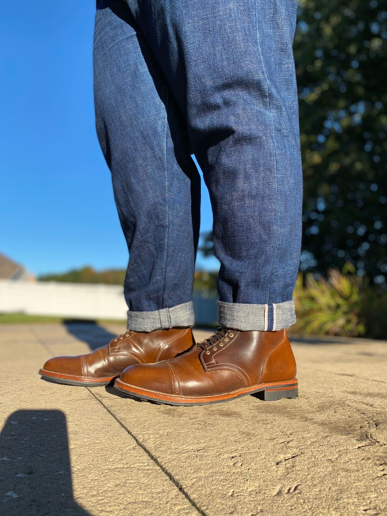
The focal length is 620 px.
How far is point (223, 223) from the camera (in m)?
1.04
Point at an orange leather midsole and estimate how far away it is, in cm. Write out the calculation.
Location: (206, 398)
Endpoints: (114, 384), (297, 386)
Size in pixels = √((297 - 114)² + (386 - 384)²) = 183 px
Actual size ≈ 29.4 cm
Distance = focal length × actual size / size in pixels = 620 × 29.4 / 183 = 99.6 cm
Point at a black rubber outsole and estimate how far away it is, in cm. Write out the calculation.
Location: (259, 391)
Endpoints: (118, 390), (296, 394)
Size in pixels = √((296 - 118)² + (394 - 390)²) = 178 px
Actual size ≈ 29.8 cm
Distance = focal length × actual size / size in pixels = 620 × 29.8 / 178 = 103.8 cm
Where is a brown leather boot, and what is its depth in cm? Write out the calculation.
Location: (218, 370)
Endpoints: (116, 387), (294, 359)
Size in pixels = √((294 - 116)² + (387 - 359)²) = 180 px
Actual size ≈ 29.8 cm
Distance = focal length × actual size / size in pixels = 620 × 29.8 / 180 = 102.6 cm
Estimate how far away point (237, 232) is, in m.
1.03
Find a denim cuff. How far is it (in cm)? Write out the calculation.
Location: (256, 316)
Endpoints: (219, 316), (295, 316)
Size in pixels = 295 - 219 = 76 px
Actual size ≈ 12.8 cm
Distance = focal length × actual size / size in pixels = 620 × 12.8 / 76 = 104.4 cm
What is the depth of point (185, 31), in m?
1.02
